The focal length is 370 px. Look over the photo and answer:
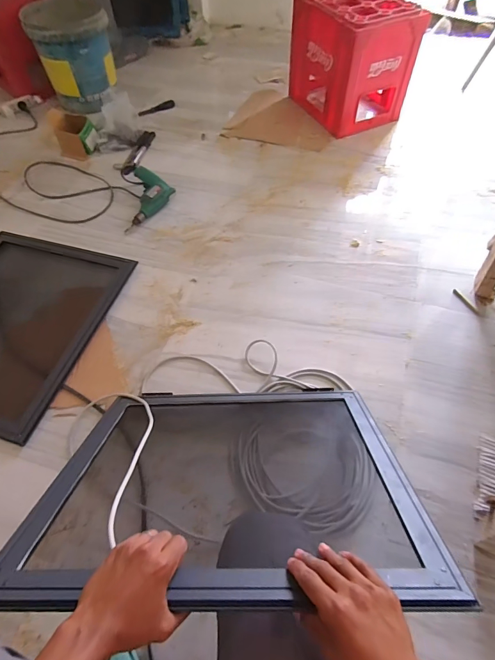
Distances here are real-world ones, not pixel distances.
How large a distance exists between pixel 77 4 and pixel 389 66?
1.451 metres

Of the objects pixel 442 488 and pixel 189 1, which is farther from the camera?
pixel 189 1

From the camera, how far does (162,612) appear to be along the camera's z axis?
389 millimetres

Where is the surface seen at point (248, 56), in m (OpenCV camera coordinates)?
(0.006, -1.478, 1.991)

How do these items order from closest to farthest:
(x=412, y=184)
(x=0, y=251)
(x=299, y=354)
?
(x=299, y=354)
(x=0, y=251)
(x=412, y=184)

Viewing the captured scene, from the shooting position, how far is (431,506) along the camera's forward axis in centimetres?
77.1

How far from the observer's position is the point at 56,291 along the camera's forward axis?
1.074m

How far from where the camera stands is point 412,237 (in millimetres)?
1151

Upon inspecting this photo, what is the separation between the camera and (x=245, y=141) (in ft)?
5.063

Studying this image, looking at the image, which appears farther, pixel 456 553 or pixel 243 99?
pixel 243 99

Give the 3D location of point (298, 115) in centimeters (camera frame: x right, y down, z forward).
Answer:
(22.2, -94.8, 163.0)

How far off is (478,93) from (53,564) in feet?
7.399

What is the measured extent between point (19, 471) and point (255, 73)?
2.011 m

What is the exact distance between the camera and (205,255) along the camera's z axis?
117.2 centimetres

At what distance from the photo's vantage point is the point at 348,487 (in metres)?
0.783

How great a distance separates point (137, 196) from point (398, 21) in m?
1.065

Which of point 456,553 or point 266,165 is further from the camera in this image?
point 266,165

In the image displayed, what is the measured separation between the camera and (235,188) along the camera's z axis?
1367 millimetres

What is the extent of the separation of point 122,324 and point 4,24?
69.39 inches

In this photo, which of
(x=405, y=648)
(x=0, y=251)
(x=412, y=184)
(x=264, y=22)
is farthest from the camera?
(x=264, y=22)

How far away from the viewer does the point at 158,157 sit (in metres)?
1.482

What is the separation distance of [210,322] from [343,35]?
1.073m

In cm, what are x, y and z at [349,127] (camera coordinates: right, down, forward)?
(41.2, -82.1, 149.7)
